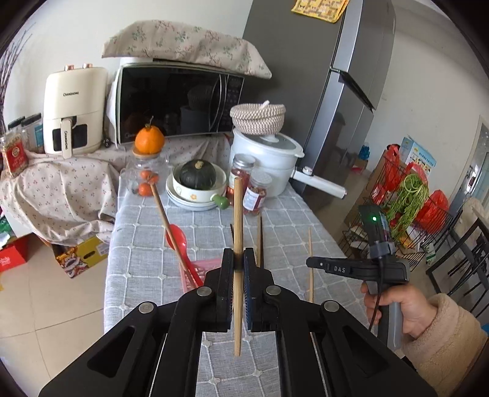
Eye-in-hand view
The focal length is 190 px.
If a finger tracing straight across the picture must touch the dark green squash at (197, 174) before the white appliance at (275, 153), does it start from the right or left?
Answer: Left
Suppose I flip the picture like a mirror. Where does the white appliance at (275, 153) land relative to the dark green squash at (197, 174): left or right?
Answer: Left
Of the white appliance at (275, 153) and the wooden chopstick at (238, 182), is the wooden chopstick at (238, 182) the one that isn't nearer the camera?
Answer: No
